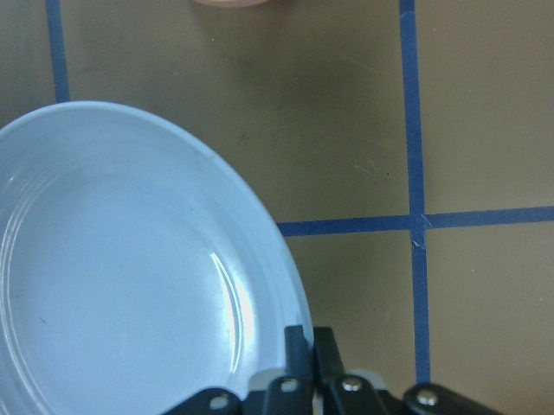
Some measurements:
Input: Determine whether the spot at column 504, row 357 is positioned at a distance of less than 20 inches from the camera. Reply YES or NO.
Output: YES
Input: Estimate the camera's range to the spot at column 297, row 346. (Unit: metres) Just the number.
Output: 0.140
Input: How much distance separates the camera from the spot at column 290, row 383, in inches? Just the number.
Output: 4.5
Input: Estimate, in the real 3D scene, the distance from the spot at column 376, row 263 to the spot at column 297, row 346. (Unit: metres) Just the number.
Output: 0.146
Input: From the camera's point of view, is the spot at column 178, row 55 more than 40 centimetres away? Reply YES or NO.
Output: NO
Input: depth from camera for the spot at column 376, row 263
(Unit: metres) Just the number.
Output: 0.272
